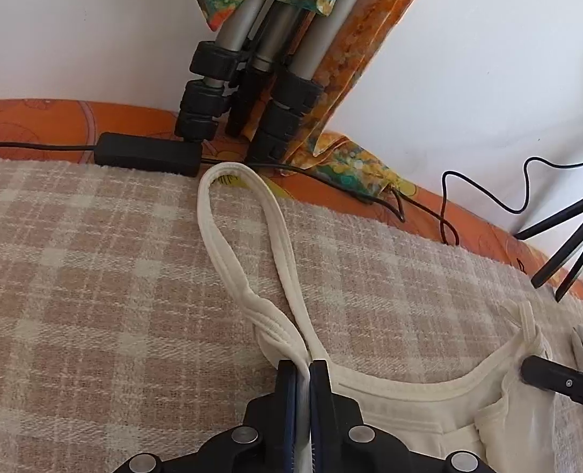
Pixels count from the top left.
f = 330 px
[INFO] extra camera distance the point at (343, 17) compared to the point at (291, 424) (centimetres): 7
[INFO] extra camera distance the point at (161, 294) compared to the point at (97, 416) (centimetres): 4
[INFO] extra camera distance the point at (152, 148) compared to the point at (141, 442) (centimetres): 9
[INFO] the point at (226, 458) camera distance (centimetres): 6
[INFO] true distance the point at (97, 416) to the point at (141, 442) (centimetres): 2
